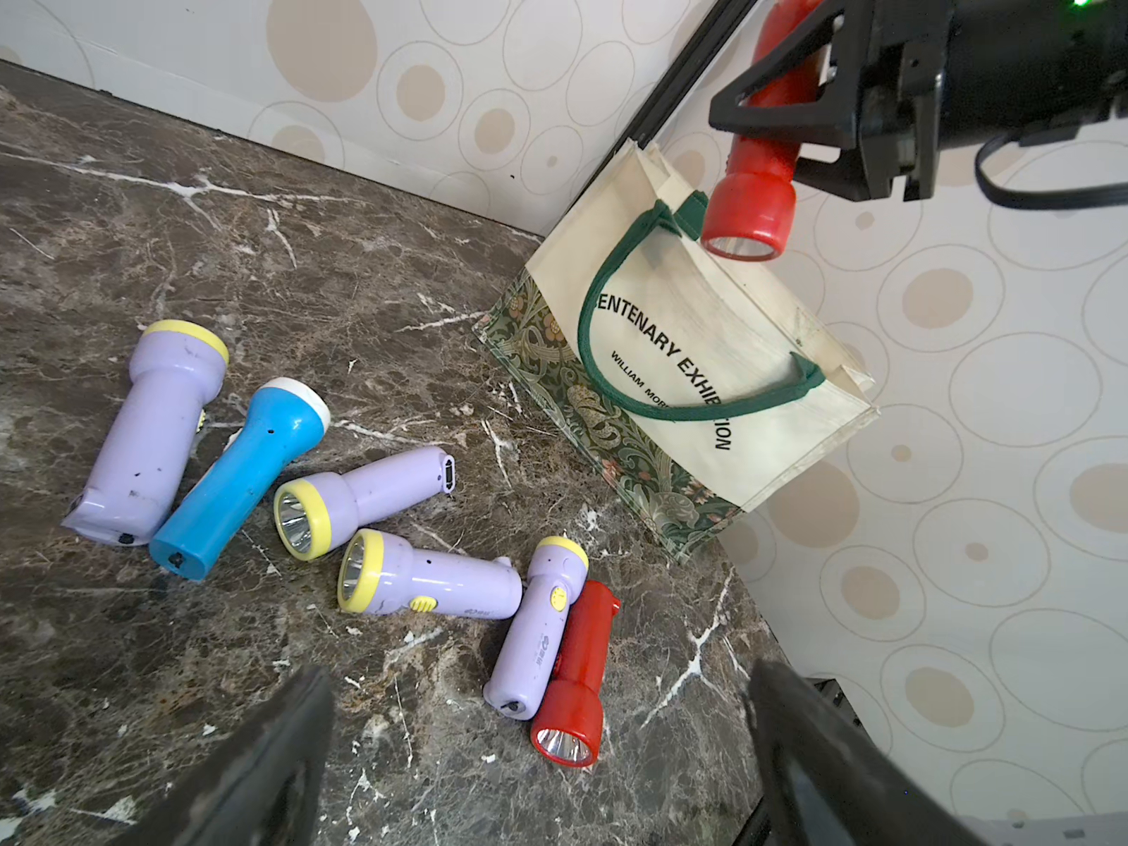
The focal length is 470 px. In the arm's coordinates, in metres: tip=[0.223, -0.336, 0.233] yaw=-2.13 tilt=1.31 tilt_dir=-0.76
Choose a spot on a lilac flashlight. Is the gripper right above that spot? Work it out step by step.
Lilac flashlight: pixel (514, 691)
Where the gripper would land: (256, 822)
Gap right in the picture ≈ 0.119 m
Gap up in the picture ≈ 0.065 m
Picture right, in the arm's axes = (cos(yaw), sin(yaw)) = (cos(-2.13), sin(-2.13)) = (-0.531, -0.848)
Picture up, in the arm's axes = (-sin(yaw), cos(yaw)) = (0.848, -0.531)
Move = gap right · picture right + gap up · picture up = 0.119 · (-0.531, -0.848) + 0.065 · (0.848, -0.531) = (-0.008, -0.135) m
Goal = tip + move = (0.223, -0.336) + (-0.008, -0.135) = (0.215, -0.471) m
Distance to move = √((-0.008)² + (-0.135)²) = 0.135 m
Lined up (within 0.02 m)? 0.135 ≥ 0.02, so no
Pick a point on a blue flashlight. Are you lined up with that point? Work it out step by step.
Blue flashlight: pixel (288, 412)
Where the gripper would land: (256, 822)
Gap right in the picture ≈ -0.063 m, ignoring height (the point only appears right of the landing spot because of the viewpoint)
Gap up in the picture ≈ 0.180 m
Picture right, in the arm's axes = (cos(yaw), sin(yaw)) = (cos(-2.13), sin(-2.13)) = (-0.531, -0.848)
Picture up, in the arm's axes = (-sin(yaw), cos(yaw)) = (0.848, -0.531)
Move = gap right · picture right + gap up · picture up = -0.063 · (-0.531, -0.848) + 0.180 · (0.848, -0.531) = (0.186, -0.042) m
Goal = tip + move = (0.223, -0.336) + (0.186, -0.042) = (0.409, -0.378) m
Distance to move = √(0.186² + (-0.042)²) = 0.191 m
Lined up (within 0.02 m)? 0.191 ≥ 0.02, so no
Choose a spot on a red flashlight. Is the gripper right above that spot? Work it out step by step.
Red flashlight: pixel (566, 727)
Where the gripper would land: (256, 822)
Gap right in the picture ≈ 0.153 m
Gap up in the picture ≈ 0.050 m
Picture right, in the arm's axes = (cos(yaw), sin(yaw)) = (cos(-2.13), sin(-2.13)) = (-0.531, -0.848)
Picture up, in the arm's axes = (-sin(yaw), cos(yaw)) = (0.848, -0.531)
Move = gap right · picture right + gap up · picture up = 0.153 · (-0.531, -0.848) + 0.050 · (0.848, -0.531) = (-0.039, -0.156) m
Goal = tip + move = (0.223, -0.336) + (-0.039, -0.156) = (0.184, -0.492) m
Distance to move = √((-0.039)² + (-0.156)²) = 0.161 m
Lined up (within 0.02 m)? 0.161 ≥ 0.02, so no
